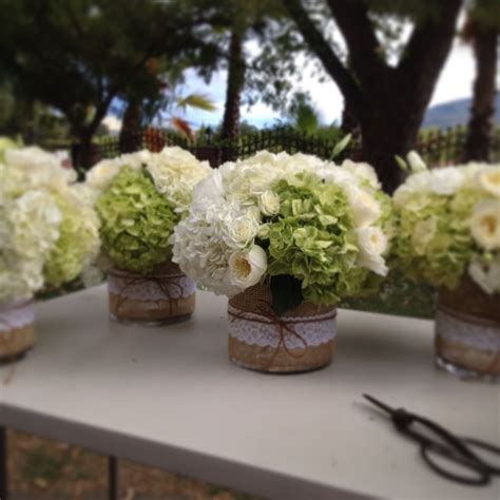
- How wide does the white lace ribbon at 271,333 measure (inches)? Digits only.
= 1.5
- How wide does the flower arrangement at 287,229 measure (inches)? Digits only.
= 9.5
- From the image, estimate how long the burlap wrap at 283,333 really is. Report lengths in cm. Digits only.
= 13.1
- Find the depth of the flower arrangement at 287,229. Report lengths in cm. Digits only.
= 98.0
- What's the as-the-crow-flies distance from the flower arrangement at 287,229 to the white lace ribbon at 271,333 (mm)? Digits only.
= 136
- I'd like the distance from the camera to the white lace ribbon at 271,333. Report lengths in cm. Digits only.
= 103.9
